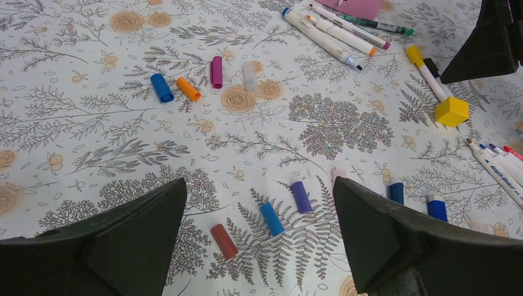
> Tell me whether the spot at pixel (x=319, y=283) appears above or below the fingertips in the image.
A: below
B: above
A: below
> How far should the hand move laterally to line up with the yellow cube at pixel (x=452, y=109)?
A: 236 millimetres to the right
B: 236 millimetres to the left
A: 236 millimetres to the right
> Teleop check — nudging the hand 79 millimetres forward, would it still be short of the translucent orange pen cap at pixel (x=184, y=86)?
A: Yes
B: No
A: Yes
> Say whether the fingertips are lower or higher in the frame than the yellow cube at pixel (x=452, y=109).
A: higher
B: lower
B: lower
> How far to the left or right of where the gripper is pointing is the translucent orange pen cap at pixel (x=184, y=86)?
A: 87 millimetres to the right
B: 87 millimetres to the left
B: 87 millimetres to the left
